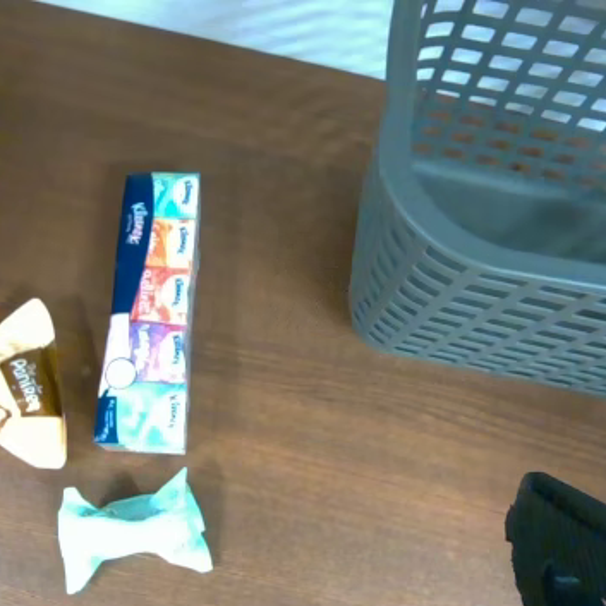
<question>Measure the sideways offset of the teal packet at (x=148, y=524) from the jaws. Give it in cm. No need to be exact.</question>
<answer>Compared with the fingertips, the teal packet at (x=148, y=524) sits off to the side by 7 centimeters left.</answer>
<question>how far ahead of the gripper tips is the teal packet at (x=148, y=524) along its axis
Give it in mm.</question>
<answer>The fingertips would draw even with the teal packet at (x=148, y=524) after a forward move of 244 millimeters.</answer>
